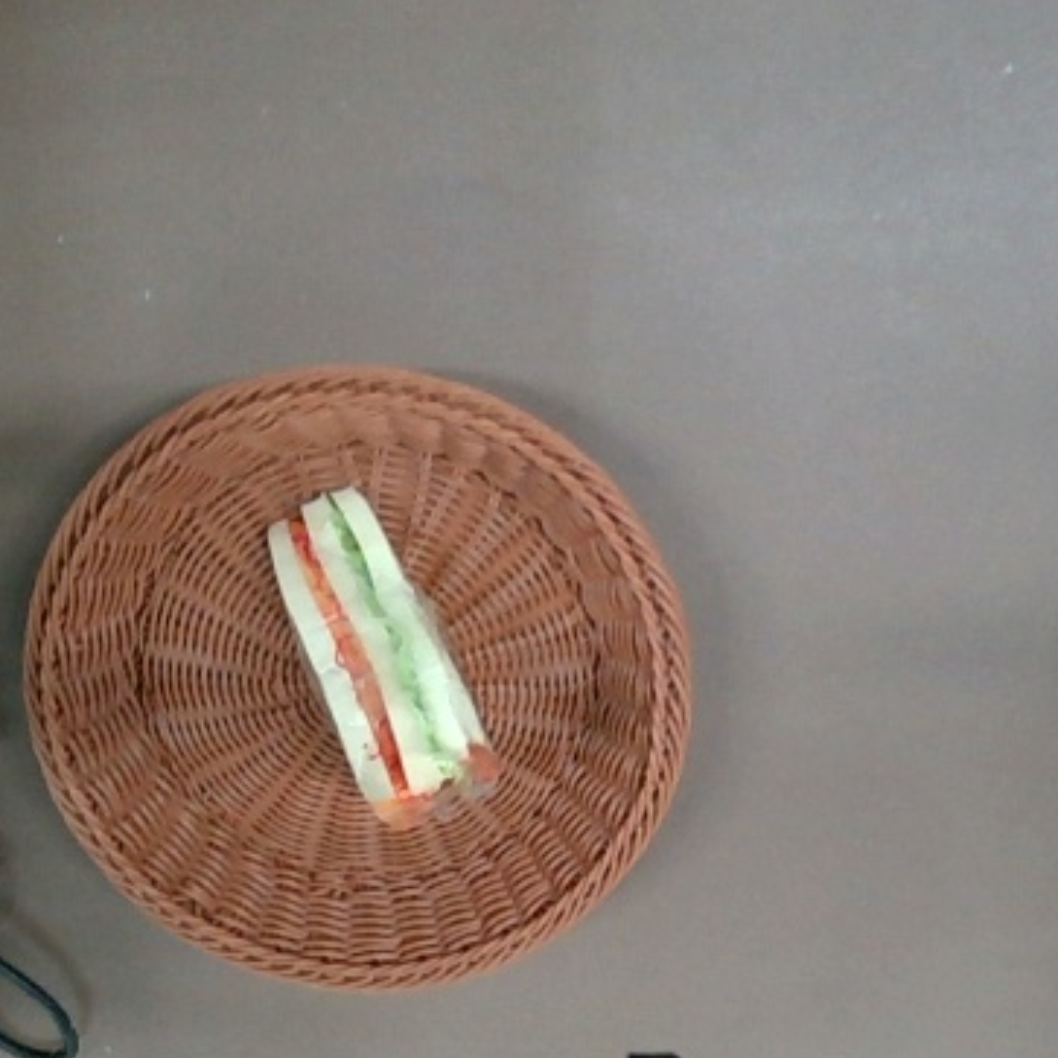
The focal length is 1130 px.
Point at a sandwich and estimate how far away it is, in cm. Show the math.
Pixel: (400, 703)
Endpoints: (315, 681), (439, 631)
Apparent size = sqrt((439 - 315)^2 + (681 - 631)^2) = 134 px
Physical size: about 5.4 cm
Distance = focal length * physical size / apparent size = 1130 * 5.4 / 134 = 45.5 cm
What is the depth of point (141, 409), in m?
0.51
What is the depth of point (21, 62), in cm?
46.4
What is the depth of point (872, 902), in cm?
59.2
